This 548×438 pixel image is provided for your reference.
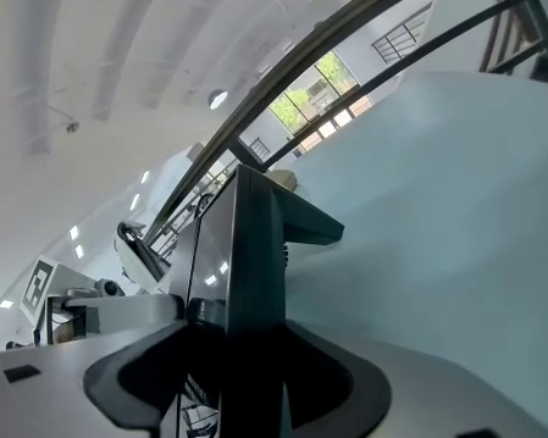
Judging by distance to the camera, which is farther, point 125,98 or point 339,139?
point 125,98

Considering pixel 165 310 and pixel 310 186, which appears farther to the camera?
pixel 310 186

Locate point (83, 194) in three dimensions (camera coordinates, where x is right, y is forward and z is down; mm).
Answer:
(-3247, 2157, -501)

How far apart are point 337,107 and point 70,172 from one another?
4014 millimetres

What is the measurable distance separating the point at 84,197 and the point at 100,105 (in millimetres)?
1910

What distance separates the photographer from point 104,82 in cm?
202.9

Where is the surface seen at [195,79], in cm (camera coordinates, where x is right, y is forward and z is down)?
(-191.5, 404.8, -381.8)

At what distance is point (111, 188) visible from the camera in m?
2.611

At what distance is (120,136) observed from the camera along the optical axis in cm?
292.4

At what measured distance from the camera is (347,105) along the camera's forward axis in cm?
57.1

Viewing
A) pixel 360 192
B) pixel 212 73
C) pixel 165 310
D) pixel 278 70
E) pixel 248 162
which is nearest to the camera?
pixel 165 310

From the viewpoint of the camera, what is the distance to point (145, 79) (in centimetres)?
284.3

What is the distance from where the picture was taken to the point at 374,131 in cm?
33.5

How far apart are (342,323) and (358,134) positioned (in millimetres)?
388

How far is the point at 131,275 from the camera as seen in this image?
39.30 inches

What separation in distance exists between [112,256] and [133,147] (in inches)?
154.57

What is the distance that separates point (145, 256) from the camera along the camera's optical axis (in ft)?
3.130

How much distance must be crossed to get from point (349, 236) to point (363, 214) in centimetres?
3.1

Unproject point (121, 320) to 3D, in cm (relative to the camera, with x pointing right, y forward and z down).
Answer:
(-9.7, 8.4, 6.7)

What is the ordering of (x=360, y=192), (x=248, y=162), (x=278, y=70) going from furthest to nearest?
(x=248, y=162)
(x=278, y=70)
(x=360, y=192)

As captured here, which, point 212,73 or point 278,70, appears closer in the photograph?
point 278,70

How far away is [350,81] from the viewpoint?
5475 millimetres

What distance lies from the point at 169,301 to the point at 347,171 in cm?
30.0
